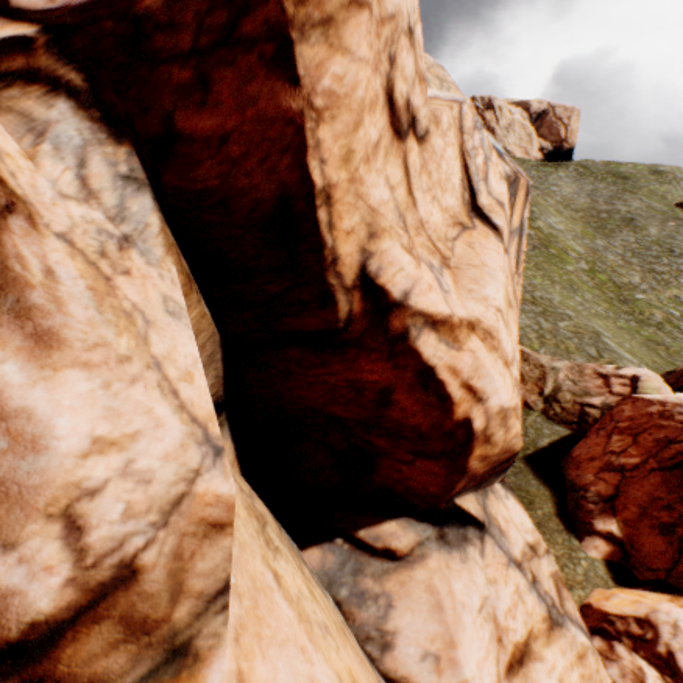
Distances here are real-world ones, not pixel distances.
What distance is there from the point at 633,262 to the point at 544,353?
29510 mm

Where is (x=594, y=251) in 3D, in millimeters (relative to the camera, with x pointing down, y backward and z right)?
(-8889, -50947, 24322)

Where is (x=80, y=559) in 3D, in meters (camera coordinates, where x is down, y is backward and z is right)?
(1.63, -3.64, -1.98)

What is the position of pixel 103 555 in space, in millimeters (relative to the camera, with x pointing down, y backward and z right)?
(1647, -3748, -1846)

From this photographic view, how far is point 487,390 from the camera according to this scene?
7840 mm

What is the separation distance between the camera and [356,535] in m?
8.26

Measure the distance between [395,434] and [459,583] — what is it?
9.03ft

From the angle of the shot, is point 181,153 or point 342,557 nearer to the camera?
point 181,153

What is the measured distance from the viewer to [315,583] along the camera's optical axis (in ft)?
24.0

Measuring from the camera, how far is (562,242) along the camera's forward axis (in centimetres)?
4949

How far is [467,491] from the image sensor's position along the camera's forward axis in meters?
9.56

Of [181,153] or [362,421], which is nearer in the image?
[181,153]

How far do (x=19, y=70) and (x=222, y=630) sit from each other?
5.89 m

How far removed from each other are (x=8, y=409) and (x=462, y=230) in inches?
326

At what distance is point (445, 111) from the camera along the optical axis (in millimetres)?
9422

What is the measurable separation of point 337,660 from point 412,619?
259cm

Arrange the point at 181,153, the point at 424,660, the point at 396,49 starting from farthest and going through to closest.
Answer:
the point at 424,660 > the point at 396,49 > the point at 181,153

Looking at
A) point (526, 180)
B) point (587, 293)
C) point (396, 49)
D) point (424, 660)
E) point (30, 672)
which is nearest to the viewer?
point (30, 672)

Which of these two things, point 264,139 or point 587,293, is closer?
point 264,139

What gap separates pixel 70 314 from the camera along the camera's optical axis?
3909mm

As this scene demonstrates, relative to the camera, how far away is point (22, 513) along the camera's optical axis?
3.45 meters

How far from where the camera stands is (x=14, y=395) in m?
3.52

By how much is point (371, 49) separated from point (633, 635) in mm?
14088
